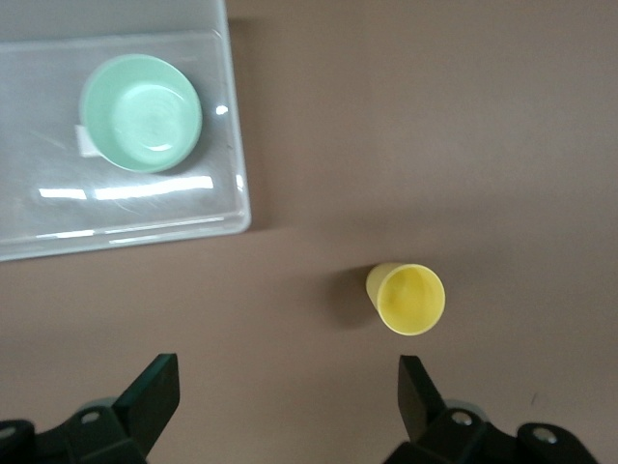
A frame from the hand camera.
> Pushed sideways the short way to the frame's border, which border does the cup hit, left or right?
right
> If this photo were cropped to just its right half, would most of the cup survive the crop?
yes
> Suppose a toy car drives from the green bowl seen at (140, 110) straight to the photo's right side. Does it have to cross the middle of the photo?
yes
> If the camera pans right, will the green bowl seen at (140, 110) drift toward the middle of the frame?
no
